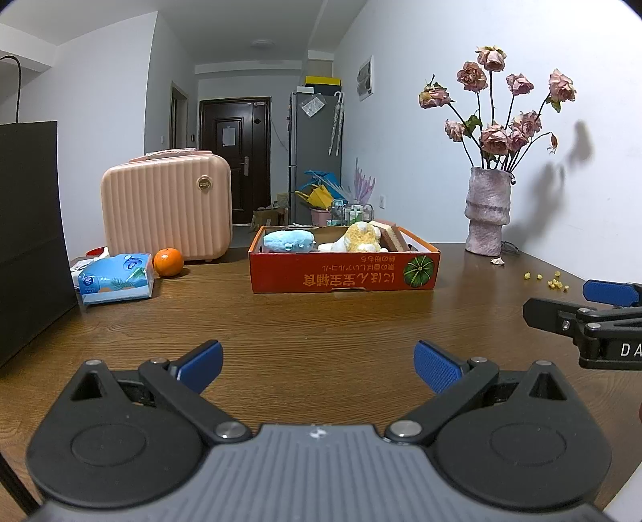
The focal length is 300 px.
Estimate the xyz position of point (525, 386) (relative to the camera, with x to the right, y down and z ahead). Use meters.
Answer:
(0.061, 0.035, 0.069)

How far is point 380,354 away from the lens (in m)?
0.34

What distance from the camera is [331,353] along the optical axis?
0.34 metres

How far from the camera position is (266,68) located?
3.85m

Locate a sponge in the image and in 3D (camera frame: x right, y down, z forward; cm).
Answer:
(393, 237), at (13.6, -5.7, 53.7)

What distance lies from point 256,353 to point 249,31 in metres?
3.90

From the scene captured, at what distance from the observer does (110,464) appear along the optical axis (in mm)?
38

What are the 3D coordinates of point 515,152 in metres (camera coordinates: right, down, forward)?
(0.510, -0.302, 0.617)

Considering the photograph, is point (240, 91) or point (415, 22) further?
point (240, 91)

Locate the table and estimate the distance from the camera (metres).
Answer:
(321, 321), 0.412 metres

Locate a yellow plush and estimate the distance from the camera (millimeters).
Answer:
(359, 237), 517 millimeters

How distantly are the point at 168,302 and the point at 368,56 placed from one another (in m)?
2.52

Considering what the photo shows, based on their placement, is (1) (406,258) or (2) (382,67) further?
(2) (382,67)

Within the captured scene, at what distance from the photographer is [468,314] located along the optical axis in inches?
16.82

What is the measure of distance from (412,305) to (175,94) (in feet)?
13.22

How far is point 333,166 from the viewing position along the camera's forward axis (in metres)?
3.15

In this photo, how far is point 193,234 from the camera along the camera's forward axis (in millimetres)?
606

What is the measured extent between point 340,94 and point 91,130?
263.7cm

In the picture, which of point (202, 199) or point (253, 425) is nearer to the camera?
point (253, 425)

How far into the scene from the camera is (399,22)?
55.86 inches

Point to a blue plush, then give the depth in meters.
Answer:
(288,242), 0.497 meters

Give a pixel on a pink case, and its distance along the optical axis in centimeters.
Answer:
(167,209), 57.6 centimeters
